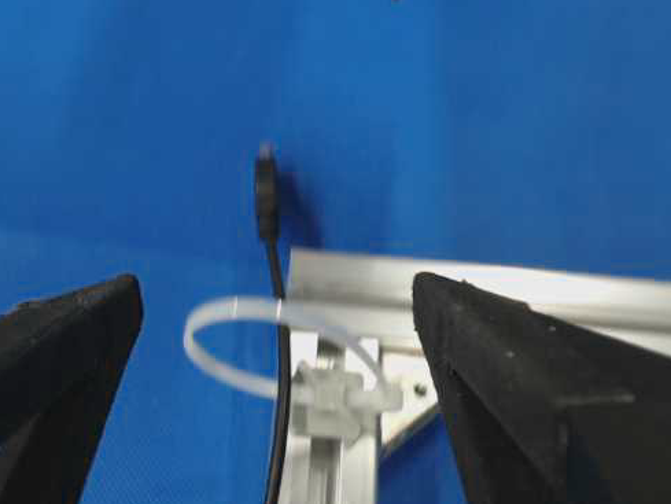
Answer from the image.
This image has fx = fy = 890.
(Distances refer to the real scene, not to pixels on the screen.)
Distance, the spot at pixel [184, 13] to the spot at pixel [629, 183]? Around 191 millimetres.
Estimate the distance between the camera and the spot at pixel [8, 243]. Around 299 millimetres.
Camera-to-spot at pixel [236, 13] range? Around 372 millimetres.
